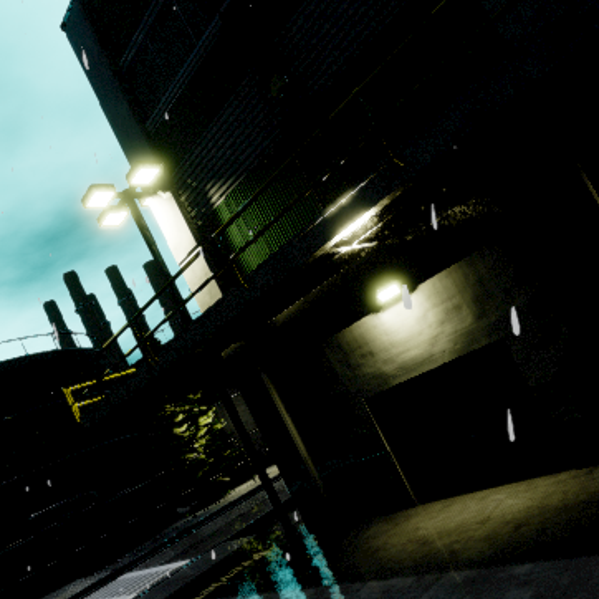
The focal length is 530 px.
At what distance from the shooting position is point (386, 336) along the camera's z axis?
10.7 m

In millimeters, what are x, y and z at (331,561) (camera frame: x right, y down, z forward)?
(574, 4884, 9424)

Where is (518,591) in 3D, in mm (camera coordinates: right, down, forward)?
(2339, 3196, 5789)

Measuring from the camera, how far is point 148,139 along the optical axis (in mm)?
13644

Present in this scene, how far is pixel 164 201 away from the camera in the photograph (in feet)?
44.4

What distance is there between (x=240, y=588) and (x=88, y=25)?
14.3 meters

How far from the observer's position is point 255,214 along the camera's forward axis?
1216 centimetres

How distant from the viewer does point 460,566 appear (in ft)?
23.0

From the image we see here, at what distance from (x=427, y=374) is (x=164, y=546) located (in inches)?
689

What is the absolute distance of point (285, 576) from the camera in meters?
9.66

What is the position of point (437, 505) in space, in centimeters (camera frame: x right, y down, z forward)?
(258, 400, 1025)

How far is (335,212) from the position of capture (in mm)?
7513

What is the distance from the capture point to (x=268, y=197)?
1190cm

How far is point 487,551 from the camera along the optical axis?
7.17m

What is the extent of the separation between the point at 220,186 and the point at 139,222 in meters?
2.55
